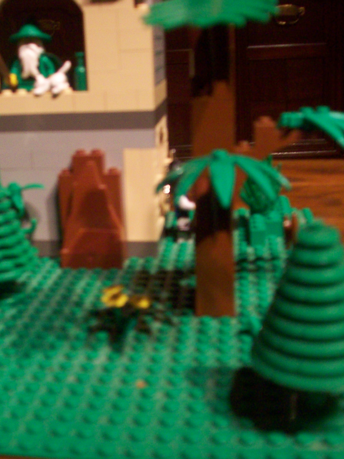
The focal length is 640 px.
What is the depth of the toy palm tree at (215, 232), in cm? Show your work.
Edge pixels: (222, 149), (222, 315)
Physical span ≈ 6.5 cm
Span in the image = 315 − 149 = 166 px
Depth = focal length × physical span ÷ span in the image = 640 × 6.5 ÷ 166 = 25.1 cm
